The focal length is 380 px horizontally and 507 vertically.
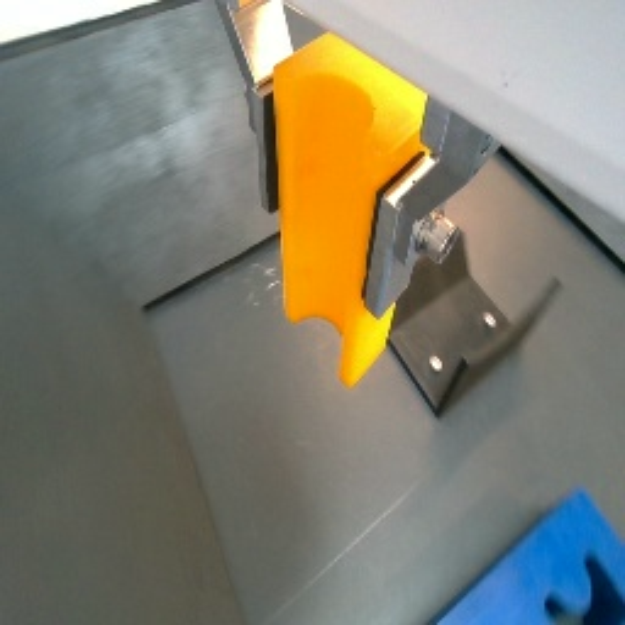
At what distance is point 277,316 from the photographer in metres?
0.402

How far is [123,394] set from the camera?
0.307 meters

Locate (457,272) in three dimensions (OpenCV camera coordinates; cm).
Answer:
(16.6, -3.5, 41.6)

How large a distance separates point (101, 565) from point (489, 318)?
36.9 centimetres

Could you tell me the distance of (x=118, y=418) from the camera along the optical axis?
290 mm

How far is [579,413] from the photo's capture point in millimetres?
360

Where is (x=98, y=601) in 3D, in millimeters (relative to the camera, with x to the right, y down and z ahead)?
(-115, 120, 211)

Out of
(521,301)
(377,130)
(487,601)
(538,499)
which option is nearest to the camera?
(377,130)

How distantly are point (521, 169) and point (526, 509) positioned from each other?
1.171ft

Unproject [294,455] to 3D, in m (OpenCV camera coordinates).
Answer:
(-0.010, 0.092, 0.335)

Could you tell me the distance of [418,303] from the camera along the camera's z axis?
39.8cm

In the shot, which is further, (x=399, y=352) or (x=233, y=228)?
(x=233, y=228)

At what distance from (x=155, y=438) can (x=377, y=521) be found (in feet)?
0.614

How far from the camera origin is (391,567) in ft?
0.973

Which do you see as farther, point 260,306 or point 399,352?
point 260,306

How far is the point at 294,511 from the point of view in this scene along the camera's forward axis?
1.030 feet

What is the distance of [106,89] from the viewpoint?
0.368 meters

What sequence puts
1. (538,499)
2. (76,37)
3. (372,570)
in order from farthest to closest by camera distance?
1. (76,37)
2. (538,499)
3. (372,570)

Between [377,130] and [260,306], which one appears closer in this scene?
[377,130]

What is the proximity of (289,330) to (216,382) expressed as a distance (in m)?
0.083

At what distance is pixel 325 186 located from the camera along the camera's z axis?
0.144 metres

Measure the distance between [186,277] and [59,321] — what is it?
0.130 m

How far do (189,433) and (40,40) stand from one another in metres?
0.315
